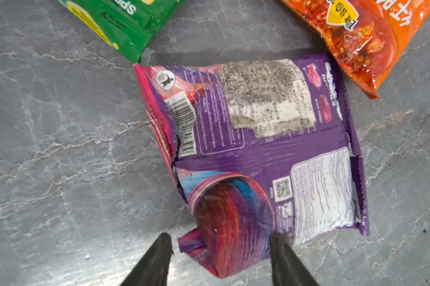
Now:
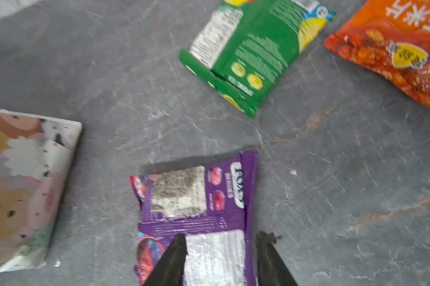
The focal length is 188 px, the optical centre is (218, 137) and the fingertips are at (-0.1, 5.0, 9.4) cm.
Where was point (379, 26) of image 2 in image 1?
out of view
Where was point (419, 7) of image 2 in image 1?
out of view
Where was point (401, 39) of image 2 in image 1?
out of view
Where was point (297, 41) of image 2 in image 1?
out of view
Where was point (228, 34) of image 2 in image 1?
out of view
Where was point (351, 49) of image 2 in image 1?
out of view
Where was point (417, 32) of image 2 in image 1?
out of view
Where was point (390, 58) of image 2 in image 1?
[326, 9]
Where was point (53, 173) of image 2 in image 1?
out of view
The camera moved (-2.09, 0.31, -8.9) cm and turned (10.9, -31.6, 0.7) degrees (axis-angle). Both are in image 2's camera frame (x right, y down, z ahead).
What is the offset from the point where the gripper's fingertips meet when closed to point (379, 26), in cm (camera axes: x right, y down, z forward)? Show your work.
Same point in image 1: out of view, so can't triangulate
Depth by eye ≈ 19.1 cm
Right of the camera ≈ 16.3 cm
Down from the camera ≈ -10.6 cm
From the fingertips = (right, down, depth) − fingertips = (16.3, -10.6, 19.1) − (-0.1, 5.0, 9.4) = (16.4, -15.6, 9.7) cm
Between the fingers? no
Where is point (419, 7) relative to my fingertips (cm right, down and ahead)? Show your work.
Same point in image 1: out of view, so can't triangulate
Depth by eye ≈ 17.9 cm
Right of the camera ≈ 19.2 cm
Down from the camera ≈ -11.6 cm
From the fingertips = (right, down, depth) − fingertips = (19.2, -11.6, 17.9) − (-0.1, 5.0, 9.4) = (19.3, -16.6, 8.5) cm
Between the fingers? no
